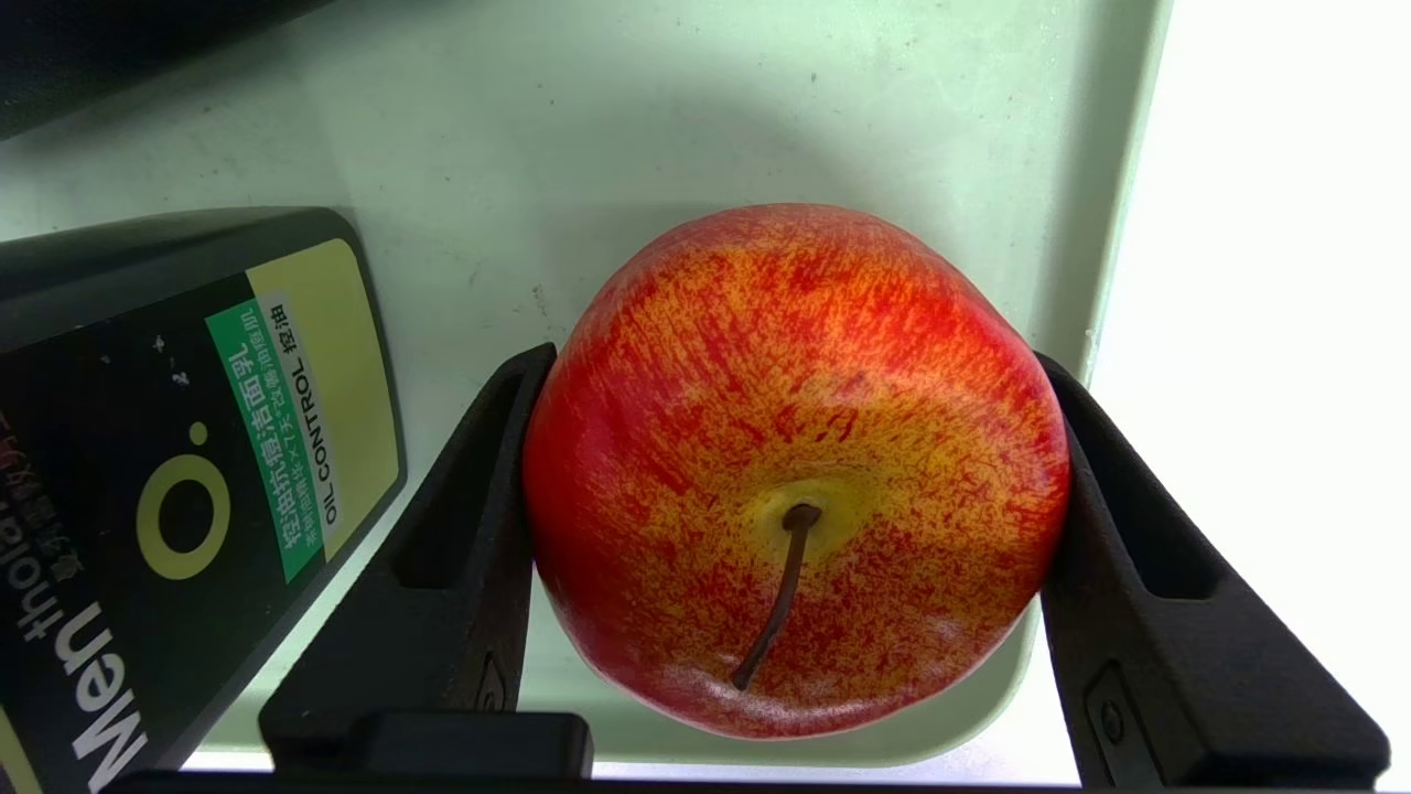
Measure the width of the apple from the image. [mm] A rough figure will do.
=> approx. 67 millimetres
